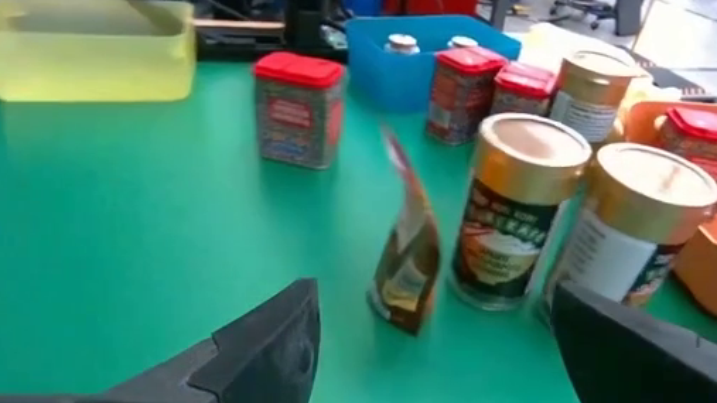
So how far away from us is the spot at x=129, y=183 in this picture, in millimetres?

377

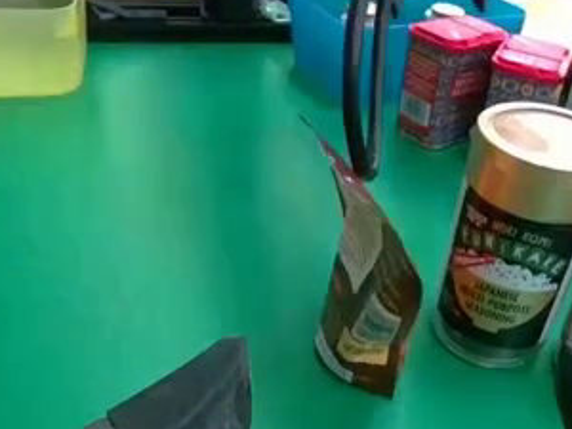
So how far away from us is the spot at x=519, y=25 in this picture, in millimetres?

532

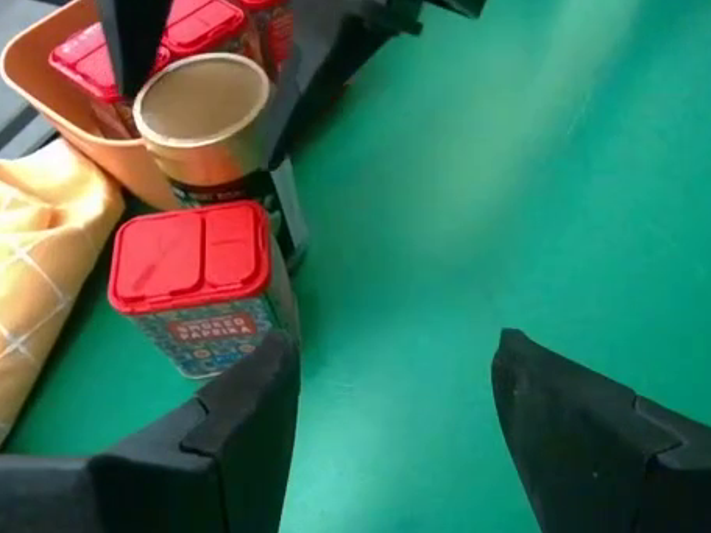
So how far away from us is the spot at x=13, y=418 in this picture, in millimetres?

239

